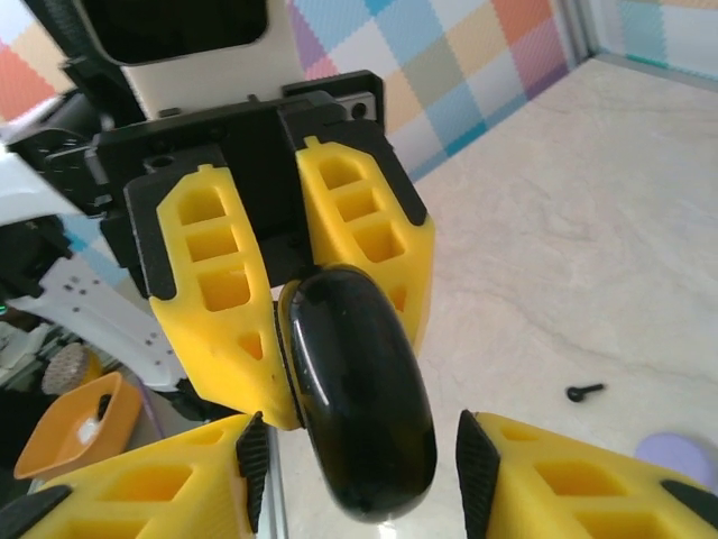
depth of the point at (178, 382) ... 525 millimetres
the point at (101, 359) or the point at (546, 358) in front ... the point at (546, 358)
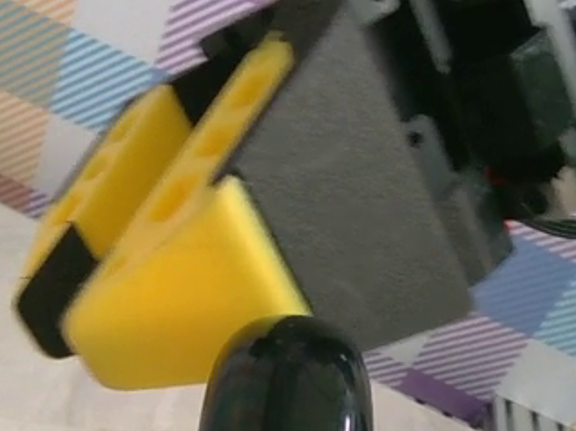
depth of the point at (151, 96) ... 164 millimetres
the point at (46, 410) or the point at (571, 279) in front ... the point at (46, 410)
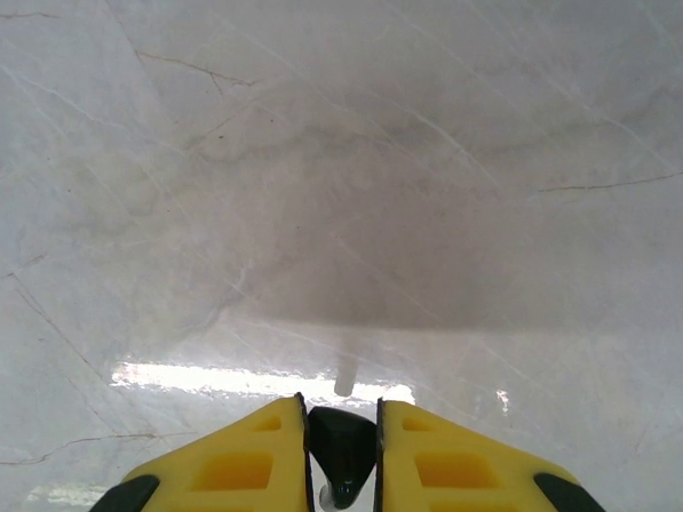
depth of the point at (402, 362) ... 117 millimetres
